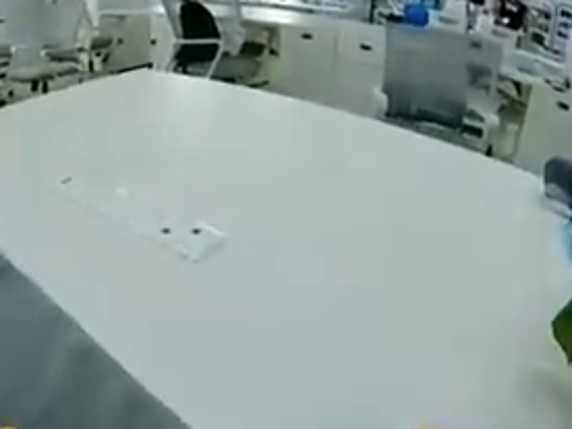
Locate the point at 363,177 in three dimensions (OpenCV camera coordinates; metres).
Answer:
(0.117, -0.056, 0.648)

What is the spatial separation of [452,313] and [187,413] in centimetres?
26.8

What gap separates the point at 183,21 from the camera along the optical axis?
2.53m

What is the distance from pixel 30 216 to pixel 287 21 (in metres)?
2.81

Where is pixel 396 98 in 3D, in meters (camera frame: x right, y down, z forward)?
(0.591, -0.599, 2.173)

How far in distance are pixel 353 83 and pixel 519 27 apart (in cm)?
427.0

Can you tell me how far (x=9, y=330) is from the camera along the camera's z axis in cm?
30.7

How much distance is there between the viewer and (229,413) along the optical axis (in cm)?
28.1

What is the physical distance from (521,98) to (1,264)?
2.64 metres

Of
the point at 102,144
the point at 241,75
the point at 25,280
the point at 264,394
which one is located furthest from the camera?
the point at 241,75

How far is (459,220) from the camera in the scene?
566mm

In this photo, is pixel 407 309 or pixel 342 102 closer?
pixel 407 309

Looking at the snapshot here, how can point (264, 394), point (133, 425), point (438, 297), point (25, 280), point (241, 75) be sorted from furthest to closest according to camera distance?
point (241, 75), point (438, 297), point (25, 280), point (264, 394), point (133, 425)

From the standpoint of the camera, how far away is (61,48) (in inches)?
119.03

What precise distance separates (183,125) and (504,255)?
0.58 meters

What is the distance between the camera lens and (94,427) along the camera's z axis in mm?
249

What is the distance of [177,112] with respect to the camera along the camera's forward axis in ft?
2.77

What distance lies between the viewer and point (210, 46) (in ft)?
8.34

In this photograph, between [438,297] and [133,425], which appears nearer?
[133,425]

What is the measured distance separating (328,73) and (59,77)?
6.466ft

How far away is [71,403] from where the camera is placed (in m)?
0.26

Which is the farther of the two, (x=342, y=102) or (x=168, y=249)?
(x=342, y=102)

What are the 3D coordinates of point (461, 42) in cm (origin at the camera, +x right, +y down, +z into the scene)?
(99.2, -93.3, 213.2)
